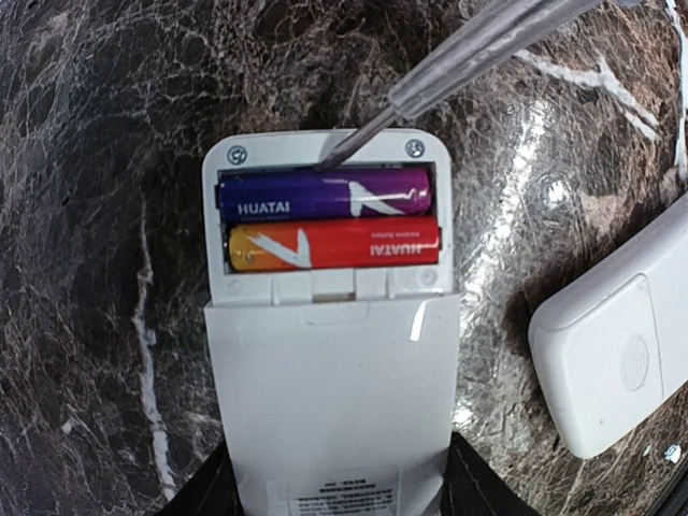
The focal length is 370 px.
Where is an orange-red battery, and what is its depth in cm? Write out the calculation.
Position in the image: (395, 241)
Opposite edges: (229, 248), (439, 239)
Apparent size = √((439 − 229)² + (248 − 239)²) = 210 px
Physical size ≈ 4.3 cm
Distance from the camera = focal length × physical size ÷ apparent size = 370 × 4.3 ÷ 210 = 7.6 cm
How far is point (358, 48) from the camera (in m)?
0.080
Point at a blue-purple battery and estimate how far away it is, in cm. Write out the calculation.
Position in the image: (357, 192)
Opposite edges: (218, 199), (430, 189)
Apparent size = √((430 − 218)² + (199 − 189)²) = 212 px
Physical size ≈ 4.3 cm
Distance from the camera = focal length × physical size ÷ apparent size = 370 × 4.3 ÷ 212 = 7.5 cm
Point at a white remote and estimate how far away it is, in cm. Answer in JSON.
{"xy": [607, 339], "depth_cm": 7.3}
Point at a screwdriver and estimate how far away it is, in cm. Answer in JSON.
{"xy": [507, 26], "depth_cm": 3.6}
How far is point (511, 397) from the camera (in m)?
0.094
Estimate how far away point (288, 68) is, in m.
0.081
